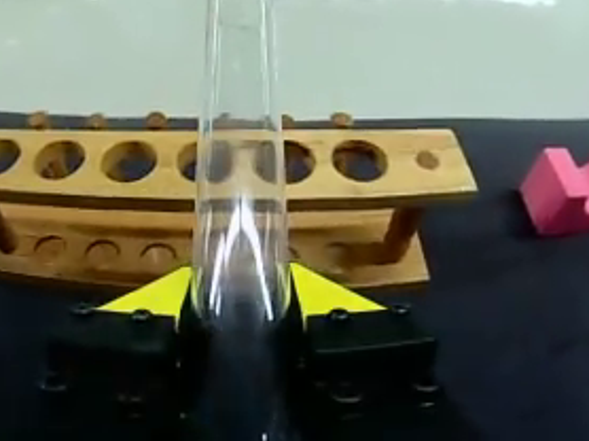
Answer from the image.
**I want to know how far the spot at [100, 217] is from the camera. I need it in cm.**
Estimated at 22 cm.

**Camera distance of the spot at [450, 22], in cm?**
The camera is 203 cm from the spot at [450, 22].

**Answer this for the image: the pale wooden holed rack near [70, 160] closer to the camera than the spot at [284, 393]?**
no

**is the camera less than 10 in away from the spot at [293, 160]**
yes

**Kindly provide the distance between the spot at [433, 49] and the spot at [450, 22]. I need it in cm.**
Looks like 33 cm.

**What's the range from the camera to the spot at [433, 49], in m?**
That's 1.86 m.

